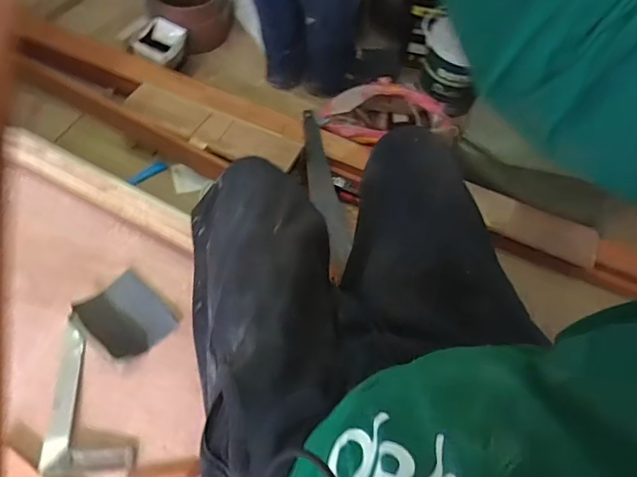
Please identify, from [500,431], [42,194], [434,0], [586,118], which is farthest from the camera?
[434,0]

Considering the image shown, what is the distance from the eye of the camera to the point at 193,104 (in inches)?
46.42

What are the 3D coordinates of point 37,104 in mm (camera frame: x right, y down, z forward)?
(-731, -350, 1245)

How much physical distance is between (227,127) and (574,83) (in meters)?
0.937

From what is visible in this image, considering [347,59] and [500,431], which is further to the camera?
[347,59]

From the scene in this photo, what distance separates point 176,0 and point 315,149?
1.887 ft

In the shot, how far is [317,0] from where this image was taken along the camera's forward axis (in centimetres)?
103.7

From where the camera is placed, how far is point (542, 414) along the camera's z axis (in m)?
0.262

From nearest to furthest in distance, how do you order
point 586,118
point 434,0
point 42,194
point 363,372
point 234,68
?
1. point 586,118
2. point 363,372
3. point 42,194
4. point 434,0
5. point 234,68

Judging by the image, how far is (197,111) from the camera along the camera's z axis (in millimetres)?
1178

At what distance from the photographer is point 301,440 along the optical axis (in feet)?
1.433

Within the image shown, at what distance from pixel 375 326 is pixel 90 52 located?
106.8 cm

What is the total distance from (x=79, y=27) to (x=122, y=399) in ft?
4.171

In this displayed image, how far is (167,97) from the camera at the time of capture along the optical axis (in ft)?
3.810

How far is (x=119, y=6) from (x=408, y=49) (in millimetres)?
842

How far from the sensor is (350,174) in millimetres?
1170

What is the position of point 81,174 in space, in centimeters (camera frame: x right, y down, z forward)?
(-35.5, -9.6, 71.8)

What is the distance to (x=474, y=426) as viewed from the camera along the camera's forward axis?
28.2 cm

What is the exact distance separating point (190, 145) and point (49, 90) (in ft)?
1.141

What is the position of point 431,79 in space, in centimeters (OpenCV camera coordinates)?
(29.2, -41.2, 124.0)

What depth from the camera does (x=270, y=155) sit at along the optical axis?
3.779 feet

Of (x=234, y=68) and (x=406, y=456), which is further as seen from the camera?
(x=234, y=68)

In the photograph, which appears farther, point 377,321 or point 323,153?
point 323,153
